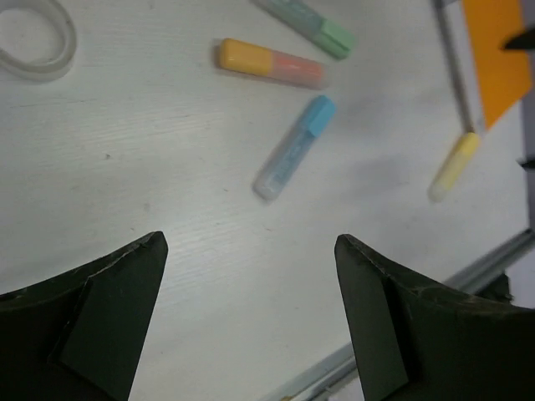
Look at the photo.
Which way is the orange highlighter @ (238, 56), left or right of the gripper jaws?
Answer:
Left, that's it.
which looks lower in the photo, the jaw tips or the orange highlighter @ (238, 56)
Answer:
In the photo, the jaw tips appear lower than the orange highlighter @ (238, 56).
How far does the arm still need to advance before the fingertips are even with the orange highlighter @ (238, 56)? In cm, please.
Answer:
About 17.4 cm.
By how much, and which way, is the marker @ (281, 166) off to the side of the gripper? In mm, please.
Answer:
I'd say 22 mm right.
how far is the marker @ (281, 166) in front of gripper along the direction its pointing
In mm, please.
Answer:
130 mm along the approach axis.
